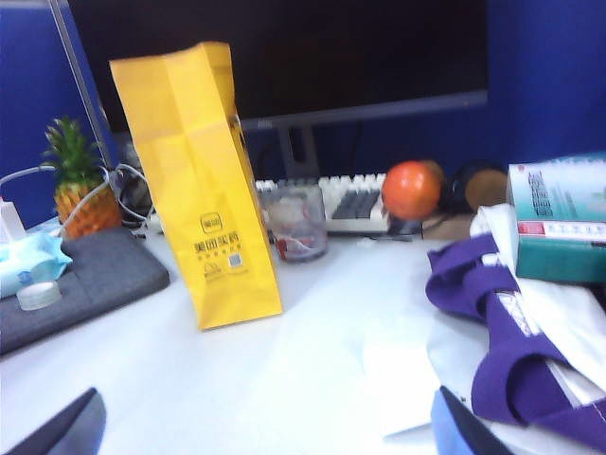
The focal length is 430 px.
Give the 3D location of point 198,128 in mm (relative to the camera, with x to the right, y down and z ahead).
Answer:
(-102, -91, 400)

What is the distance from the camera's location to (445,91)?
54.0 cm

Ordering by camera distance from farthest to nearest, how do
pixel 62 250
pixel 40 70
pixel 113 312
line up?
pixel 40 70 > pixel 62 250 > pixel 113 312

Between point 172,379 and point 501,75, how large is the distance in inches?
22.71

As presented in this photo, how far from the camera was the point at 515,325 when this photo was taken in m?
0.31

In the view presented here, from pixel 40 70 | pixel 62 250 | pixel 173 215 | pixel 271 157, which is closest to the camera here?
pixel 173 215

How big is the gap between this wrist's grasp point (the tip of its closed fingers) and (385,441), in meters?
0.25

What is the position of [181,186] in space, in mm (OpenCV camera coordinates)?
(-122, -38, 415)

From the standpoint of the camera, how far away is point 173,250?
0.44 metres

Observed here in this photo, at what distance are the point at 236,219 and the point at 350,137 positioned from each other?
36.5cm

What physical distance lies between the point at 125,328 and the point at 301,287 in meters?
0.21

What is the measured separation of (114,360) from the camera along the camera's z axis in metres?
0.46

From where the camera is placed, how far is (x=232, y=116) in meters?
0.42

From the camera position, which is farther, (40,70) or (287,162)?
(40,70)

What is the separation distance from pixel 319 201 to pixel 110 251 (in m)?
0.35

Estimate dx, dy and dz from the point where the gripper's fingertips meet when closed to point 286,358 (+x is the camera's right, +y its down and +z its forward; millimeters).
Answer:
(-12, 89, 315)

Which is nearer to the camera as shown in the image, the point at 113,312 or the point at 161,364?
the point at 161,364

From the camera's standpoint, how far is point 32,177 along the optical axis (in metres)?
0.88

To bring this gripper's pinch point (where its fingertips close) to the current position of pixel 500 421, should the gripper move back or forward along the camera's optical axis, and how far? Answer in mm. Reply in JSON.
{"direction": "forward", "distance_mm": 201}

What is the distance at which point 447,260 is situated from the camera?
0.43 metres

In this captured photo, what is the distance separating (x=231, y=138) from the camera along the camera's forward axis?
409mm

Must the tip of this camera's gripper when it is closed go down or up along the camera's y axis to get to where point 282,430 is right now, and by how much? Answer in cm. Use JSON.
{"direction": "down", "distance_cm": 12.0}

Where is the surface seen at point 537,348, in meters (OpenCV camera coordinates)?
(0.150, 0.080, 0.285)

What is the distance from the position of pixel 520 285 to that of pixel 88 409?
0.34 m

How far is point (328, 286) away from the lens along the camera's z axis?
20.52 inches

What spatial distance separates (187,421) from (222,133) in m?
0.25

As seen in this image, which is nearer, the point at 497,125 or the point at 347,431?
the point at 347,431
